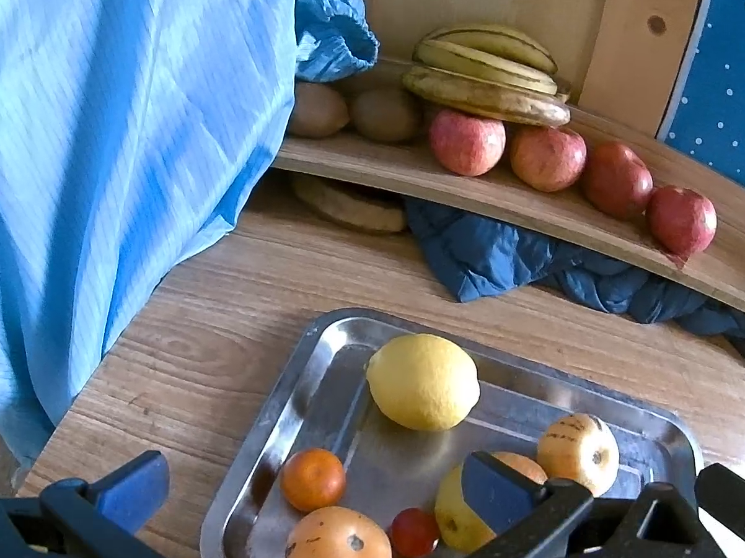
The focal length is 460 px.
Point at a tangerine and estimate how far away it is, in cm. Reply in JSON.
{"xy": [313, 479], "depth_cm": 21.0}
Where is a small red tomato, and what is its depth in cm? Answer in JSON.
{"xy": [414, 531], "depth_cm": 20.1}
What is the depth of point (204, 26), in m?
0.25
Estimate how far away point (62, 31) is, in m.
0.17
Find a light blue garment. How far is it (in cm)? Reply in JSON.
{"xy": [32, 131], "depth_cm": 19.2}
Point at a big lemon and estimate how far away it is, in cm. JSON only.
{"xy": [423, 381], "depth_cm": 22.6}
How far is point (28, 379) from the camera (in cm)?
29.5
